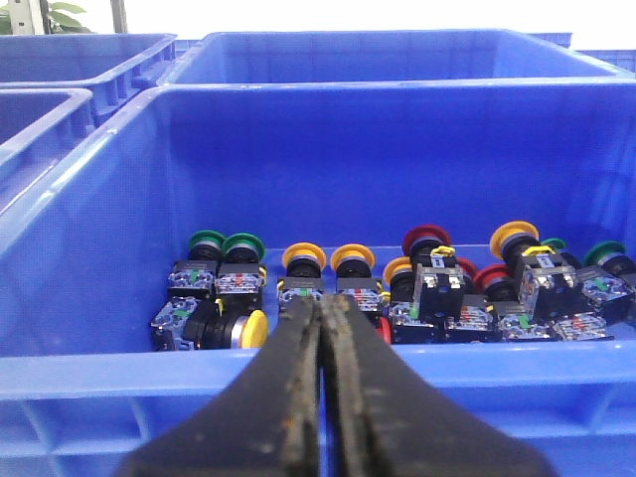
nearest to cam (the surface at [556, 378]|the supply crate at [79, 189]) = The surface at [556, 378]
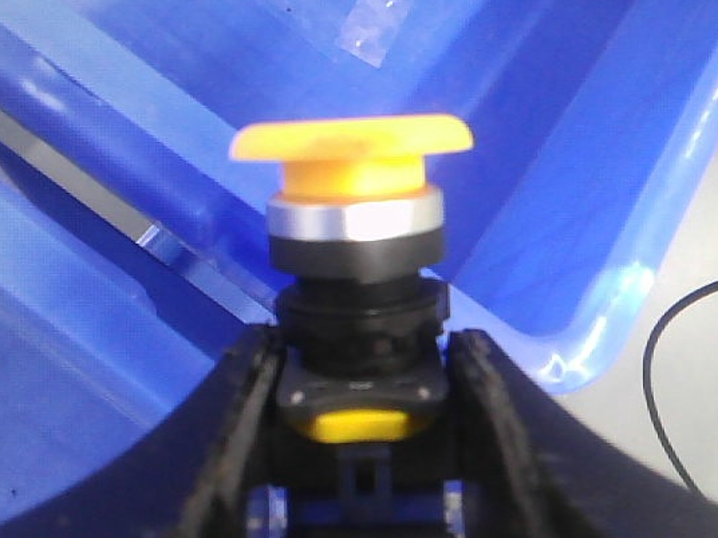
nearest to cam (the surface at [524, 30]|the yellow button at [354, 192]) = The yellow button at [354, 192]
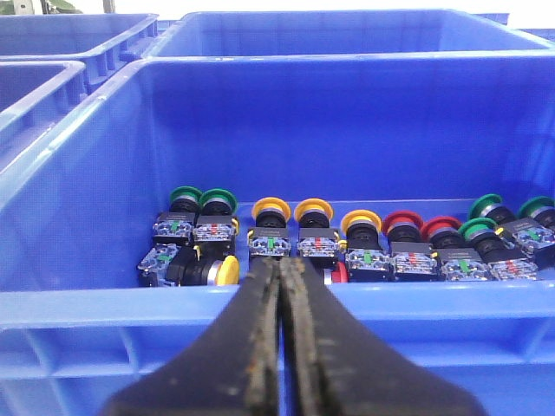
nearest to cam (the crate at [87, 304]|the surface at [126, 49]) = The crate at [87, 304]
